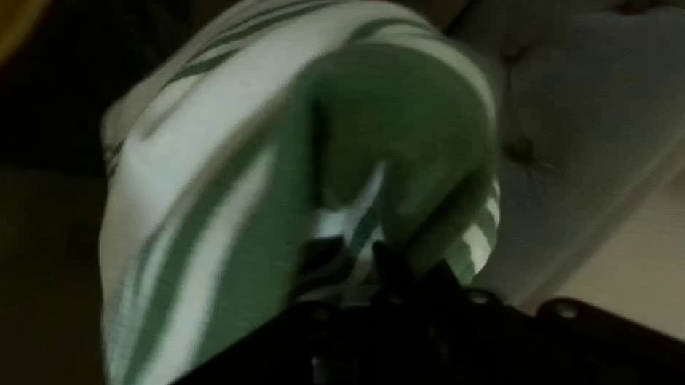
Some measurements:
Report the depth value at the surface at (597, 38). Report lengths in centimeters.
52.9 centimeters
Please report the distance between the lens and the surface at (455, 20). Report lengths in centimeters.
68.9 centimeters
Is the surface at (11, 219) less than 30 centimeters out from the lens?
no
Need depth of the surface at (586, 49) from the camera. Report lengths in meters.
0.535 meters
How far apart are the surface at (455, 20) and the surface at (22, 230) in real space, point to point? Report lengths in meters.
0.546 meters
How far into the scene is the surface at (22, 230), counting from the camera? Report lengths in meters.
0.468 meters
